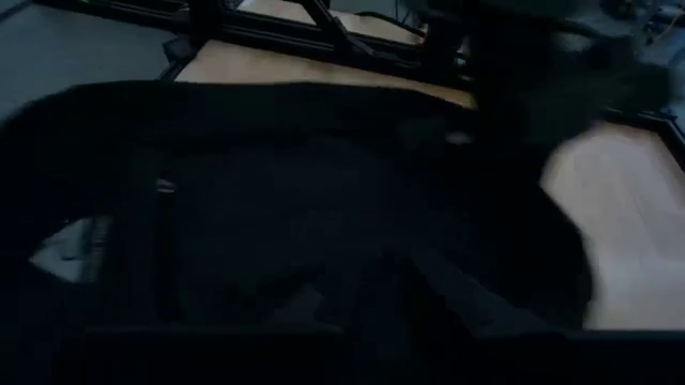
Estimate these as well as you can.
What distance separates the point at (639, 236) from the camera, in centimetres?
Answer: 40.5
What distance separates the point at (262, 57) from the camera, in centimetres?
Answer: 52.5
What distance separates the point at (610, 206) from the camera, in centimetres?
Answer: 43.0
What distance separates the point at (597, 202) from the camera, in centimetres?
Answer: 43.1
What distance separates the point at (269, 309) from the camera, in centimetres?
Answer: 26.3
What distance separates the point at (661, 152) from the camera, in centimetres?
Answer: 52.1
